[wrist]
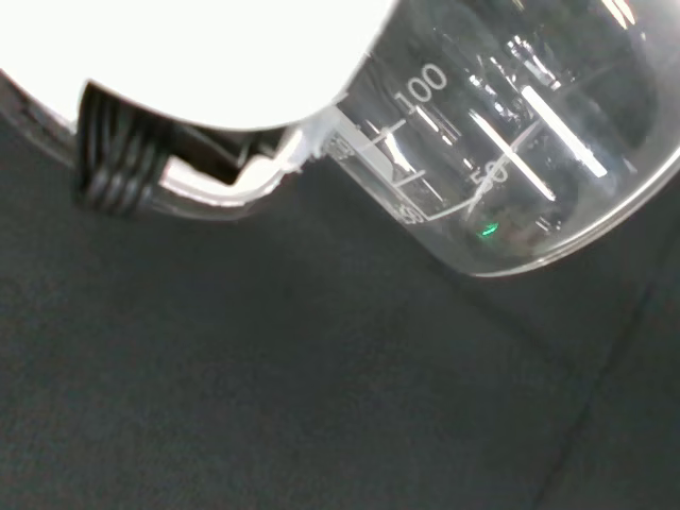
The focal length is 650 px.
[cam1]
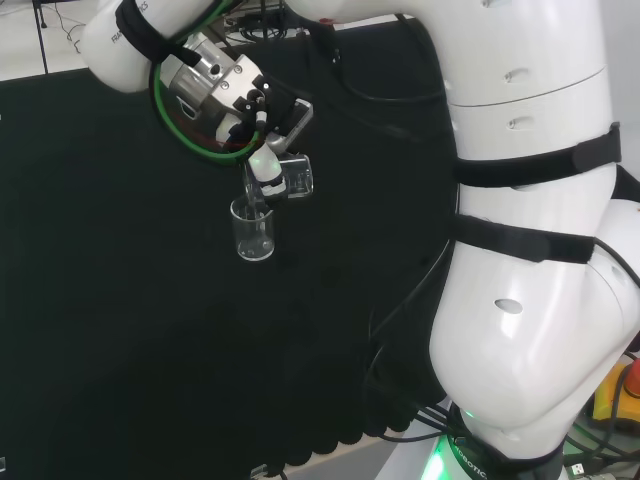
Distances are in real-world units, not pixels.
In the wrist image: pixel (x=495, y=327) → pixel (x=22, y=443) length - 20 cm
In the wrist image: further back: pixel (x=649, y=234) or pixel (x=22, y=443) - Pixel (x=649, y=234)
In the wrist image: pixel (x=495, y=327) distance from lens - 30 cm
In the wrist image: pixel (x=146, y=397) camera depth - 25 cm
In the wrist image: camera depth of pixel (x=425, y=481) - 29 cm
